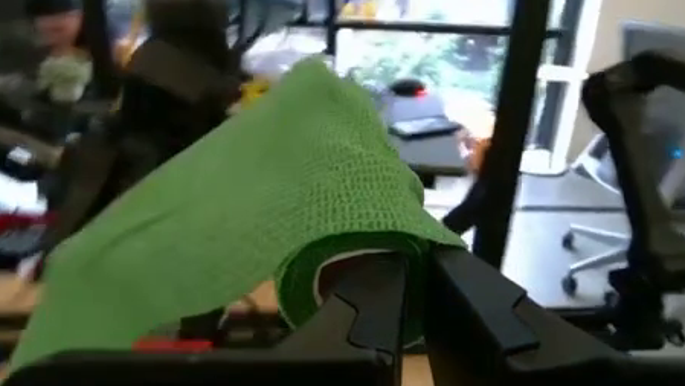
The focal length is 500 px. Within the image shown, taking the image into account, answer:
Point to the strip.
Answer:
(250, 209)

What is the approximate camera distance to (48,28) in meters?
2.026

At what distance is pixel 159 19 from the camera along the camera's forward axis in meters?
0.330

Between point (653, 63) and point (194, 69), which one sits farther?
point (653, 63)

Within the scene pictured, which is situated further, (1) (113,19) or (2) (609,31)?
(2) (609,31)

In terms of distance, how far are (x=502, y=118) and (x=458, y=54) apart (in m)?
3.008

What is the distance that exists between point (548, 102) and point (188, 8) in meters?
3.397

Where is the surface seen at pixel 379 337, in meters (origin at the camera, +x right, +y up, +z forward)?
(0.005, -0.018, 0.062)

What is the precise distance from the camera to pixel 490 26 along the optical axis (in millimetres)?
3279

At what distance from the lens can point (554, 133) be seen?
335.7 cm

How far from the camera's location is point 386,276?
0.080 m

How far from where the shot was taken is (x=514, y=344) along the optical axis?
6.0 cm

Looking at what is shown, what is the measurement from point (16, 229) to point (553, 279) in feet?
7.646

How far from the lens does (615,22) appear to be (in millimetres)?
2887

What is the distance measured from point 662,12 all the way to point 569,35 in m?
0.540

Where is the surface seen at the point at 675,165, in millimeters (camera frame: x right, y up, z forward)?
(1184, 97, 1706)

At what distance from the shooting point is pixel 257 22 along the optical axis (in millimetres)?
927

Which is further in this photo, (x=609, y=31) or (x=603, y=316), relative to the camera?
(x=609, y=31)
